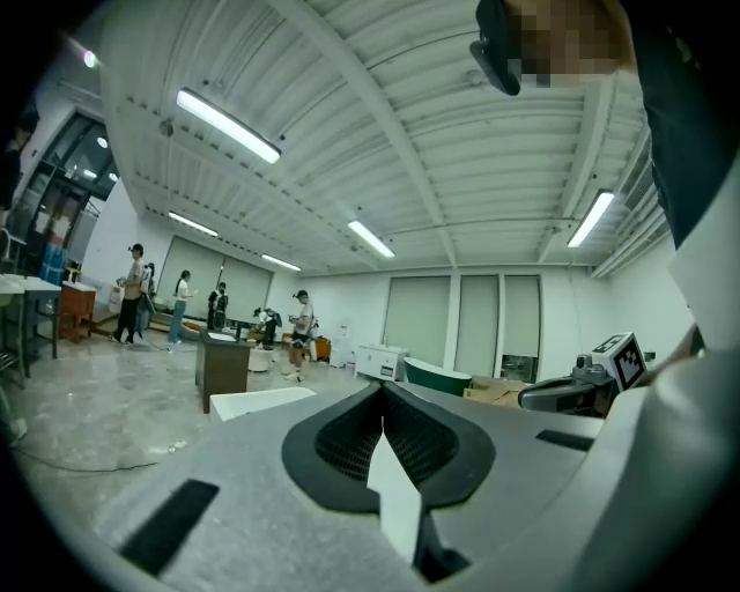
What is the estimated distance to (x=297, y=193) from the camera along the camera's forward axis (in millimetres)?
2244

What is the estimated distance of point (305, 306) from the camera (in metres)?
2.97

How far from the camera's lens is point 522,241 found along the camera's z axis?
7.818 ft

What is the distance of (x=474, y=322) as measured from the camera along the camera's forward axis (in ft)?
10.67

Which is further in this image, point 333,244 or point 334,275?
point 334,275

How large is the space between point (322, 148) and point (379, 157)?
2.071ft

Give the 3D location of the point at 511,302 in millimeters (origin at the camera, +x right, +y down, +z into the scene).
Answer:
(2695, 111, 2917)

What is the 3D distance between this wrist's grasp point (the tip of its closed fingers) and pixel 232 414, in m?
1.13

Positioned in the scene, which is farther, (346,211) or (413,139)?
(346,211)

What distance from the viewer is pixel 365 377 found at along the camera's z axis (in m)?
3.73

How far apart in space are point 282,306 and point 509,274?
618.3 centimetres

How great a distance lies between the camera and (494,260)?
2.97m

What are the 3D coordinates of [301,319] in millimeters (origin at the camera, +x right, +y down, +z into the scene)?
(-1235, 393, 2840)

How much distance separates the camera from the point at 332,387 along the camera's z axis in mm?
2796

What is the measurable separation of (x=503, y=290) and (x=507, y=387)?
6.674 ft

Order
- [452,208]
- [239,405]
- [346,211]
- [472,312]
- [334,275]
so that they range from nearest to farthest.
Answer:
[239,405], [452,208], [346,211], [472,312], [334,275]

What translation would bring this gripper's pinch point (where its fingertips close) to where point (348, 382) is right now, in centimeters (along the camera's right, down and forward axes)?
(-50.9, 165.0, 315.4)

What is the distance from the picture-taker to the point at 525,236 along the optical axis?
7.379 ft

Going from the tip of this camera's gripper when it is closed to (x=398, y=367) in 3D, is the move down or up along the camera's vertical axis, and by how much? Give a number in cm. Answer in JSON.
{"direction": "down", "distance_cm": 135.4}

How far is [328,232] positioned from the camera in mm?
3035

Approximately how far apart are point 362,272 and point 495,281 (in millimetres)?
3280

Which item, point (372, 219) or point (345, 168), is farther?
point (372, 219)

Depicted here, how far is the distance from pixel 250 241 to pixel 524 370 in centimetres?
690.6

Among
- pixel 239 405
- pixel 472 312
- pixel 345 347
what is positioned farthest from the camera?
pixel 345 347

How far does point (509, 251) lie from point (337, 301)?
14.457 feet

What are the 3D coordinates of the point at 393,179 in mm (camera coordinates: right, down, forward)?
(236, -1397, 1858)

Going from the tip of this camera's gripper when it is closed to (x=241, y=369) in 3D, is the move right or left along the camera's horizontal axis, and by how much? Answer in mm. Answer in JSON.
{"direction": "left", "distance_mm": 1381}
